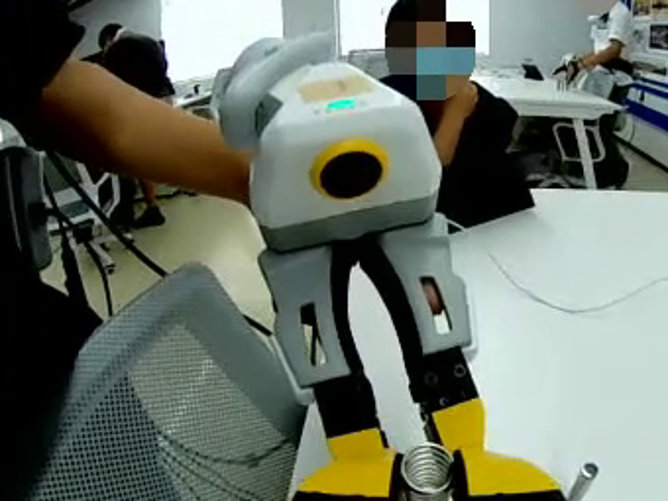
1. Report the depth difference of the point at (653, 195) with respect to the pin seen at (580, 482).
47 centimeters
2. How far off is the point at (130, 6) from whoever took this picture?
436 centimeters
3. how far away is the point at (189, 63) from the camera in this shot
464 centimeters
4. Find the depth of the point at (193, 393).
30 centimeters
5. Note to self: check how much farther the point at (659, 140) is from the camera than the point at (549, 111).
102 centimeters
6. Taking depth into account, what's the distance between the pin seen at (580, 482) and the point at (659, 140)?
400 centimeters
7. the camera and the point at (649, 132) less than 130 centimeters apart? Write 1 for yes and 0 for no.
0
